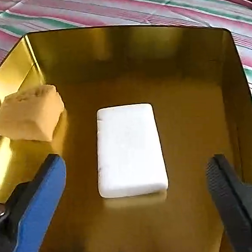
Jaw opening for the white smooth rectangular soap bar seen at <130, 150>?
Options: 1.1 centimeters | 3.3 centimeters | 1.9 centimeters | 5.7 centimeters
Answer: 5.7 centimeters
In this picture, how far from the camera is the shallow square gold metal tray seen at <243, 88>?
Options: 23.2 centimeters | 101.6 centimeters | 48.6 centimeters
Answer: 23.2 centimeters
